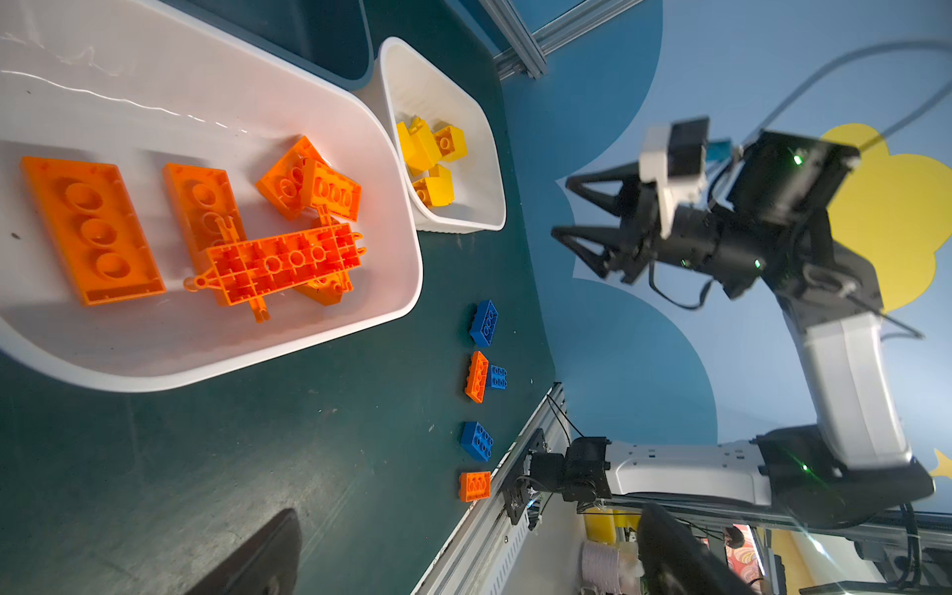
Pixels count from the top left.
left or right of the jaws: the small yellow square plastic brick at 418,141 Confirmed: left.
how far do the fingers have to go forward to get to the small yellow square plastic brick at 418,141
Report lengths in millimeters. 374 millimeters.
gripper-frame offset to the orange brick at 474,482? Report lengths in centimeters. It's 1.2 centimeters right, 27.7 centimeters down and 24.5 centimeters forward.
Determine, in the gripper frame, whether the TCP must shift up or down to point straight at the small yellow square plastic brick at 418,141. It's up in the gripper's frame.
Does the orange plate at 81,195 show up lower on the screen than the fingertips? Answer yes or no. No.
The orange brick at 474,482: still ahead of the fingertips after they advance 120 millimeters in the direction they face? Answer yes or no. yes
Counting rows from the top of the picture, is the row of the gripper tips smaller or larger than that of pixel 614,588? The row number is smaller for the gripper tips.
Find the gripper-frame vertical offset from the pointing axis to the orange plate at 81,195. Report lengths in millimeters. Move 69 millimeters up.
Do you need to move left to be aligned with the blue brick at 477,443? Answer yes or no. no
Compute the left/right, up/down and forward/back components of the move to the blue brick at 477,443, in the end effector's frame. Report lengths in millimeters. The TCP reaches the blue brick at 477,443 after a tool-frame translation of 17 millimeters right, 241 millimeters down and 272 millimeters forward.
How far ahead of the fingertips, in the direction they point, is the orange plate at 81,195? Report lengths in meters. Something like 0.113 meters.
